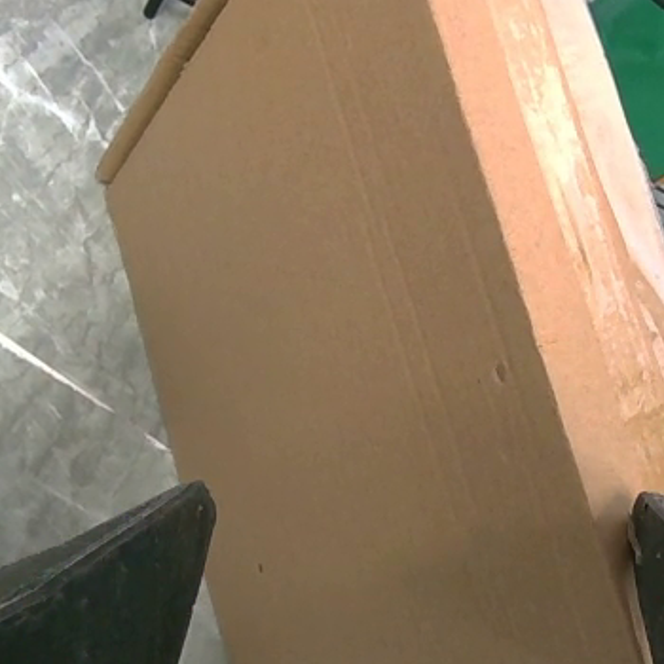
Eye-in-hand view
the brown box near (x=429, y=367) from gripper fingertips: 36 mm
